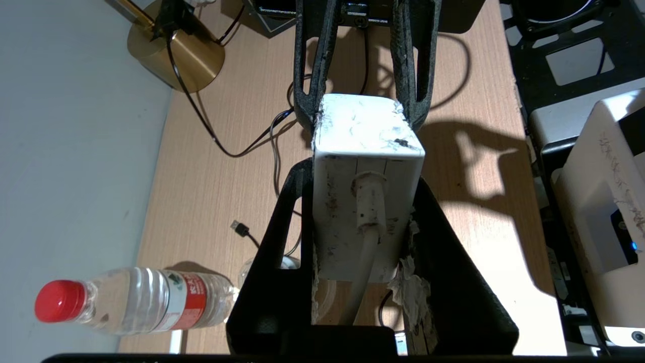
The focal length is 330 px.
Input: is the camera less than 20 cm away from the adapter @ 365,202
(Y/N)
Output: Y
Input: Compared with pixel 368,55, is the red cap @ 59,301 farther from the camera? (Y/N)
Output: N
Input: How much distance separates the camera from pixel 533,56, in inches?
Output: 18.0 in
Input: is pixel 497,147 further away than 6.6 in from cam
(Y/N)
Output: Y
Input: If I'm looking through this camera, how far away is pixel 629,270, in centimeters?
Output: 24.7 cm
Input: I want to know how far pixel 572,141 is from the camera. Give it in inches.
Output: 15.9 in
